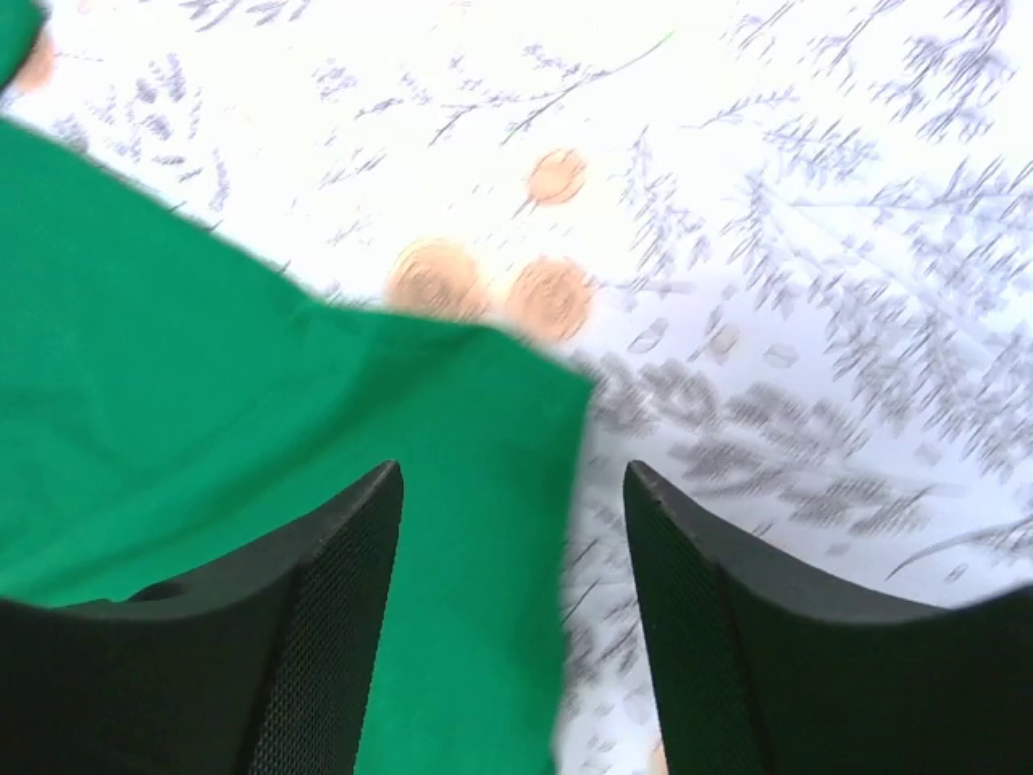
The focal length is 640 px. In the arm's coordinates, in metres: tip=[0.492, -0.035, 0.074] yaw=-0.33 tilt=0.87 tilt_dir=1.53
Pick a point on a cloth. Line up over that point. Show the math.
Cloth: at (780, 230)
Going straight down, the gripper lands at: (574, 445)
Offset right in the image ≈ 0.061 m
Offset up in the image ≈ 0.065 m
Image right, in the arm's axes = (cos(yaw), sin(yaw)) = (cos(-0.33), sin(-0.33)) = (0.946, -0.324)
Image up, in the arm's axes = (-sin(yaw), cos(yaw)) = (0.324, 0.946)
Move = offset right * image right + offset up * image up = 0.061 * (0.946, -0.324) + 0.065 * (0.324, 0.946) = (0.079, 0.042) m
New position = tip + move = (0.492, -0.035) + (0.079, 0.042) = (0.571, 0.007) m
Distance to move = sqrt(0.079^2 + 0.042^2) = 0.089 m
Lined up before the move (within 0.02 m)? 0.089 >= 0.02, so no
